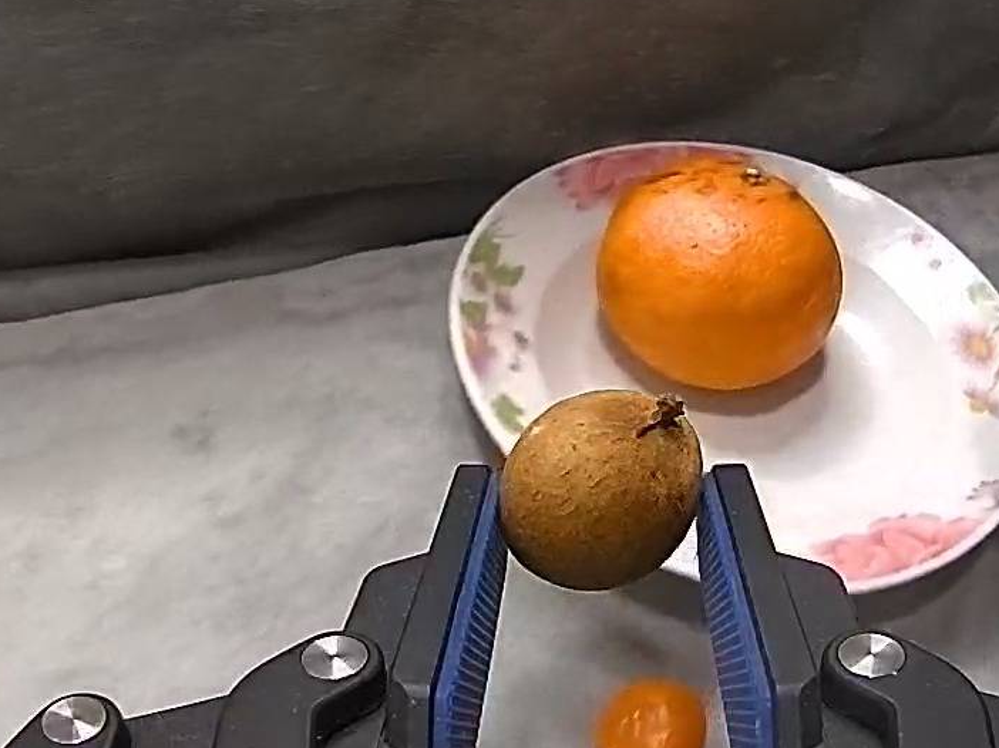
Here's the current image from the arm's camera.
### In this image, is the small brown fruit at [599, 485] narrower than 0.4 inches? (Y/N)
N

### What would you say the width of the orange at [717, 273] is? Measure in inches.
2.7 inches

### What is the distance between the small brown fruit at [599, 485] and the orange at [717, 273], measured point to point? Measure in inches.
5.2 inches

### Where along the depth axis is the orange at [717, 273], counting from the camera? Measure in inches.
9.1 inches

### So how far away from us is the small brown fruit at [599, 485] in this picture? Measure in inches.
4.2 inches

